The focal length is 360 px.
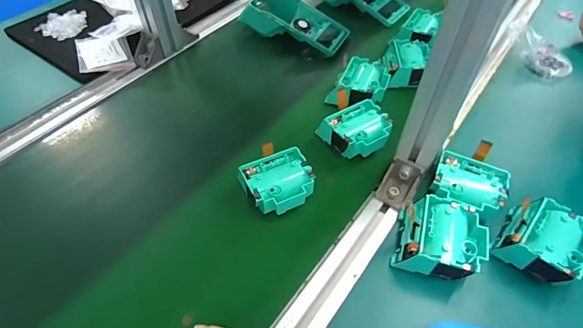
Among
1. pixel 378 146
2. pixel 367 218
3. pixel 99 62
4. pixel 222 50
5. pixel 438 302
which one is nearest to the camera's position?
pixel 438 302

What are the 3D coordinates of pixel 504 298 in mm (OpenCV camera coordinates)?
(211, 133, 354)

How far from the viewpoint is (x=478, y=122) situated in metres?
0.660

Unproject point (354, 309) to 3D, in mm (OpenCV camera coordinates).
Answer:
(61, 142, 348)

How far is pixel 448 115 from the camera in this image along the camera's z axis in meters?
0.351

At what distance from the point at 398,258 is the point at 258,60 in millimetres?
418

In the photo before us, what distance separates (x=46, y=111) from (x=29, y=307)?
10.50 inches

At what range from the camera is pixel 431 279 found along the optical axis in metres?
0.359

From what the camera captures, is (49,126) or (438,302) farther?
(49,126)

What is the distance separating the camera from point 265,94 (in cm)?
60.6

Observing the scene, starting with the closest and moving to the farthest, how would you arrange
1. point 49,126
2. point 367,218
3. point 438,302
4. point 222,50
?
point 438,302
point 367,218
point 49,126
point 222,50

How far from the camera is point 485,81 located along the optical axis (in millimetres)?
574

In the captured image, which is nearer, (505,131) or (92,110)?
(92,110)

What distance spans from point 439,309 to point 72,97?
56.4cm

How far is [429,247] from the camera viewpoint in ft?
1.131

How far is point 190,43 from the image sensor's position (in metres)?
0.644

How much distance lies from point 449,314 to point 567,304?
0.394 ft

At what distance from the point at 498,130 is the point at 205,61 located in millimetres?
525

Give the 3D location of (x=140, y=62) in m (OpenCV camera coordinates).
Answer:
(-0.244, -0.163, 0.591)

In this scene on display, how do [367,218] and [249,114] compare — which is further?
[249,114]

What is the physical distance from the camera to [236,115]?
1.911ft

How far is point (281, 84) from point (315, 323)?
398 millimetres

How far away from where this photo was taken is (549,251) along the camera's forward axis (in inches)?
13.33
